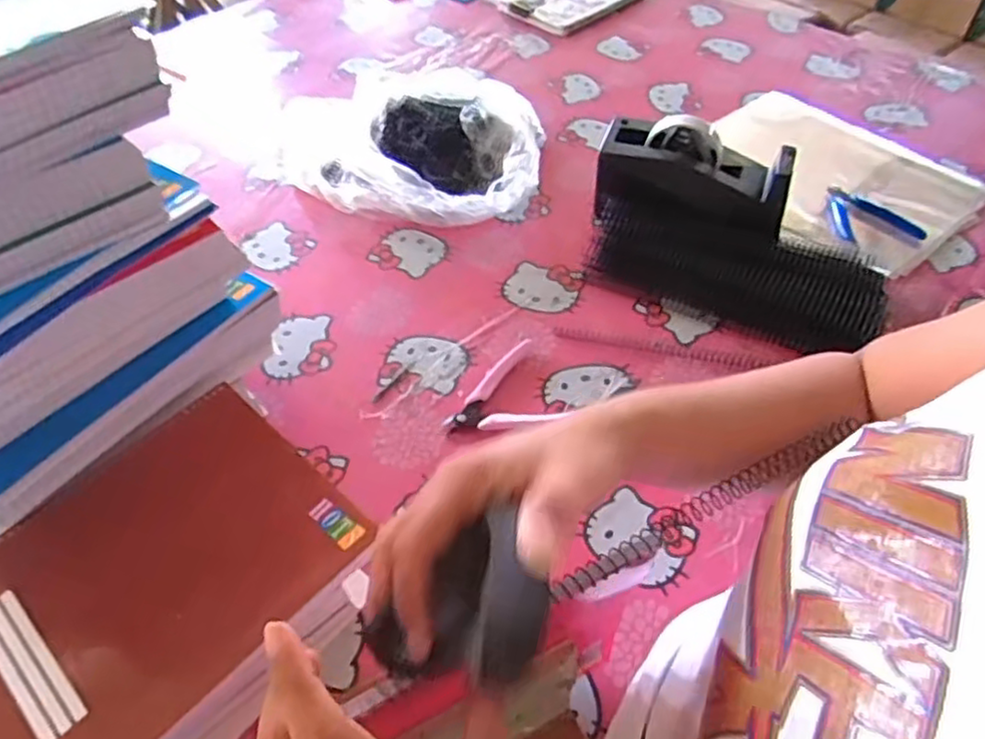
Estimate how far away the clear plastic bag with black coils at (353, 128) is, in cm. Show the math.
Edges: (280, 123), (540, 160)
True size across the view ~ 33.2 cm
Size in the image = sqrt((540 - 280)**2 + (160 - 123)**2) = 263 px
Focal length ~ 680 px
Distance from the camera = focal length * true size / size in the image = 680 * 33.2 / 263 = 85.8 cm
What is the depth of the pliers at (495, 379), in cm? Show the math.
Edges: (444, 427), (536, 340)
True size across the view ~ 11.6 cm
Size in the image = sqrt((536 - 444)**2 + (427 - 340)**2) = 127 px
Distance from the camera = focal length * true size / size in the image = 680 * 11.6 / 127 = 62.1 cm
